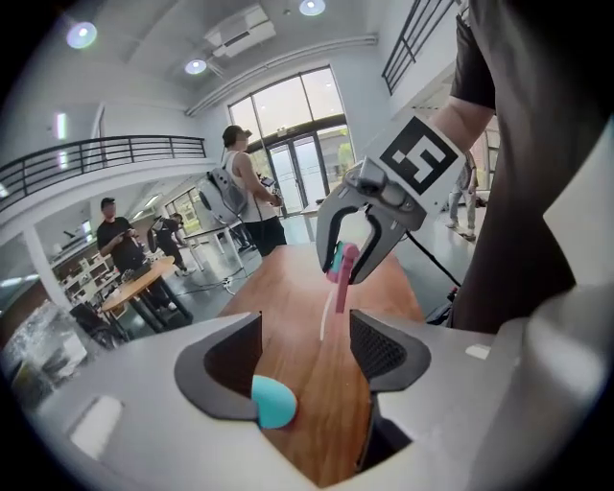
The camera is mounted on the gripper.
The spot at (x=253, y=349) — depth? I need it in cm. Somewhere near 9.0 cm.
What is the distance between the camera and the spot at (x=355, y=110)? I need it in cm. It's 294.2 cm away.
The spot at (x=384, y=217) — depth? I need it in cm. Around 14.6 cm.
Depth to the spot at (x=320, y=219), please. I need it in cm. Roughly 17.1 cm from the viewpoint.
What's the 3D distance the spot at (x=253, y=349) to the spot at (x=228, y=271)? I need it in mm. My estimate is 2599 mm.
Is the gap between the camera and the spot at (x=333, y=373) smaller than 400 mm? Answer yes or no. Yes
